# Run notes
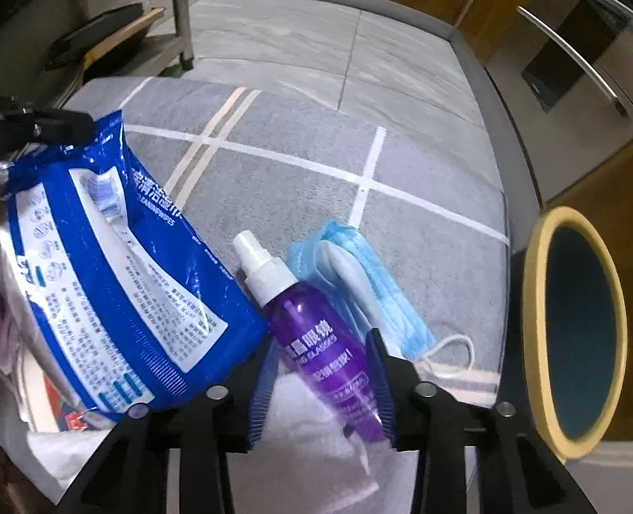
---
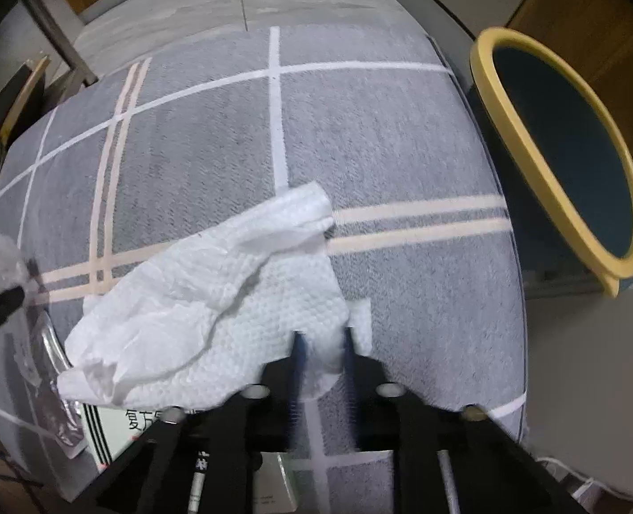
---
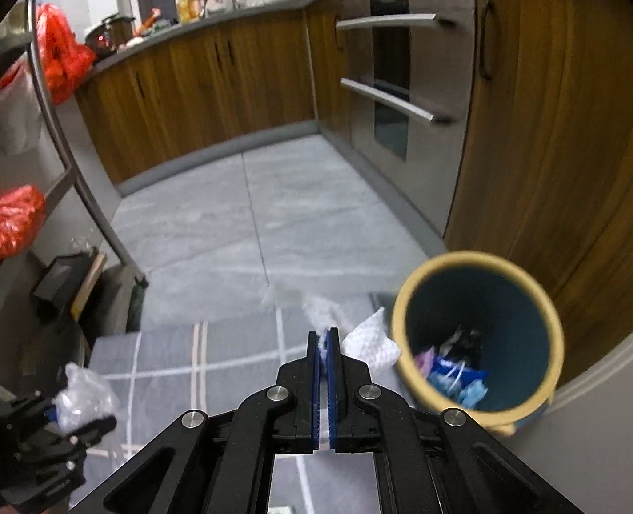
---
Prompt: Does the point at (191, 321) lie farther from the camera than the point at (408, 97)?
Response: Yep.

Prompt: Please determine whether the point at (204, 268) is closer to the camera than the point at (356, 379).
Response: Nope.

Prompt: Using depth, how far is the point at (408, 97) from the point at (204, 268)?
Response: ~0.747 m.

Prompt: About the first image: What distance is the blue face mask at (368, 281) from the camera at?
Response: ~0.129 m.

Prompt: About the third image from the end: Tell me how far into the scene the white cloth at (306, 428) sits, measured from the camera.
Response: ~0.130 m.

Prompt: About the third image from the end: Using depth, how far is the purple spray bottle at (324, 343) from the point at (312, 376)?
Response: ~0.017 m.

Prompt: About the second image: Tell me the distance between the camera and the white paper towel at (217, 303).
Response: ~0.120 m.

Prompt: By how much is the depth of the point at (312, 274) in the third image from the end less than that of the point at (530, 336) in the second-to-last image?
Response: 0.188 m.

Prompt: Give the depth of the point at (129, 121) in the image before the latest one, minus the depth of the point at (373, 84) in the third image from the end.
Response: -0.459 m.

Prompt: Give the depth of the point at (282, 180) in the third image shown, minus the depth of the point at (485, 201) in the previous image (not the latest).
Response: 0.979 m.

